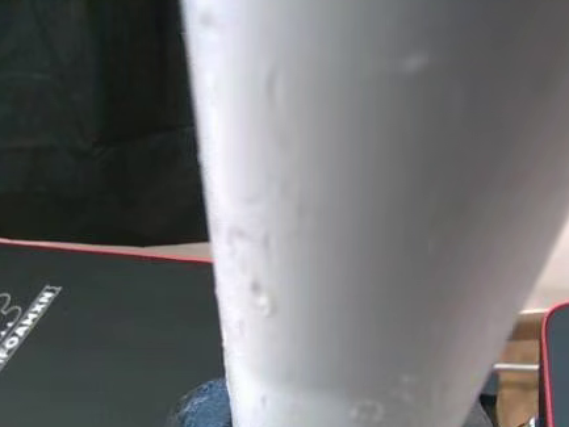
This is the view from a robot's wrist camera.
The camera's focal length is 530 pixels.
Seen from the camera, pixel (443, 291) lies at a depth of 4.3 cm.
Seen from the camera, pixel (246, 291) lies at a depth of 4.9 cm.
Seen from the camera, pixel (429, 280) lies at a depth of 4.2 cm.
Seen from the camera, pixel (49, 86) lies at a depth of 69.1 cm.
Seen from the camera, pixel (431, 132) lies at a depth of 3.8 cm.
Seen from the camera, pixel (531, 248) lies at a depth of 4.4 cm.
